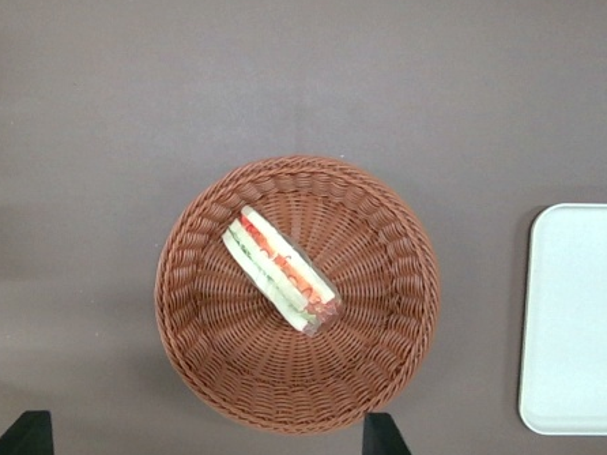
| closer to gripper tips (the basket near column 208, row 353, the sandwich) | the sandwich |
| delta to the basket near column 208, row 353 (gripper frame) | left by 0.033 m / down by 0.130 m / forward by 0.407 m |
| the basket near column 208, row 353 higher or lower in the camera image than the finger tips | higher |
